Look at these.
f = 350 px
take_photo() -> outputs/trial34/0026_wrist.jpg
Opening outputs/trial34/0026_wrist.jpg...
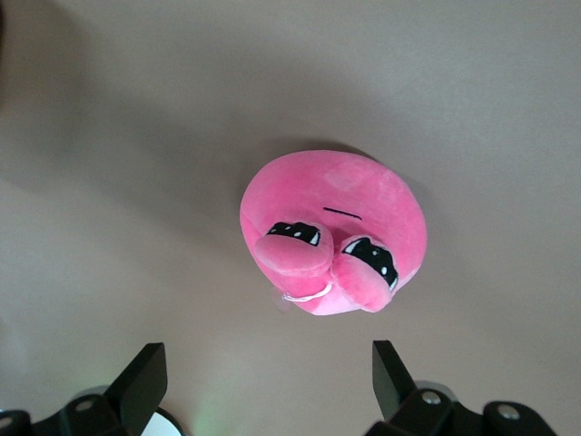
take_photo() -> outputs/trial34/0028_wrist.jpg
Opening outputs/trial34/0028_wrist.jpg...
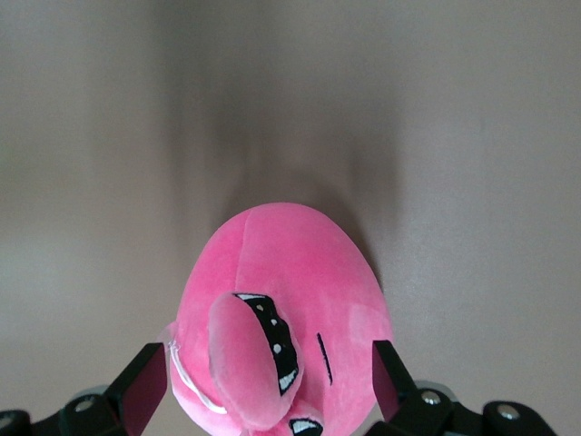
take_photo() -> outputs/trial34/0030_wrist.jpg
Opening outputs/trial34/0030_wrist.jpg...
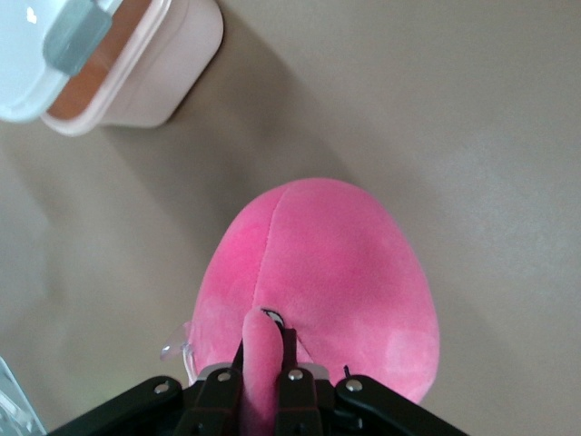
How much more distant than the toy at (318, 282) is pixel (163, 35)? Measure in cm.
18.2

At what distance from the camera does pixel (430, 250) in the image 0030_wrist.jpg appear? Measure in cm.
39.1

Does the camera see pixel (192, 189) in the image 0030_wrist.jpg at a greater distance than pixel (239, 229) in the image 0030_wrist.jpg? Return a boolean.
true

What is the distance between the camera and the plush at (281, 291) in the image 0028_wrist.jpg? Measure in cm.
20.3

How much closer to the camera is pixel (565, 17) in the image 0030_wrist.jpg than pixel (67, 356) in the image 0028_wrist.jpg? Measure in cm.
7.7

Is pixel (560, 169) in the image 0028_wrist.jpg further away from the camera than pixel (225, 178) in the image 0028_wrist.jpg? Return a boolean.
false

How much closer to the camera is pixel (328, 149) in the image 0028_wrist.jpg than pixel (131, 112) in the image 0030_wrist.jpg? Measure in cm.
9.4

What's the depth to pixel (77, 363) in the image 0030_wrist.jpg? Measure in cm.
63.1

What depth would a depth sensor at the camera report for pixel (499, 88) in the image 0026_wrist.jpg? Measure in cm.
34.6

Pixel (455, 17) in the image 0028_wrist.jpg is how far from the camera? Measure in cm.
27.9

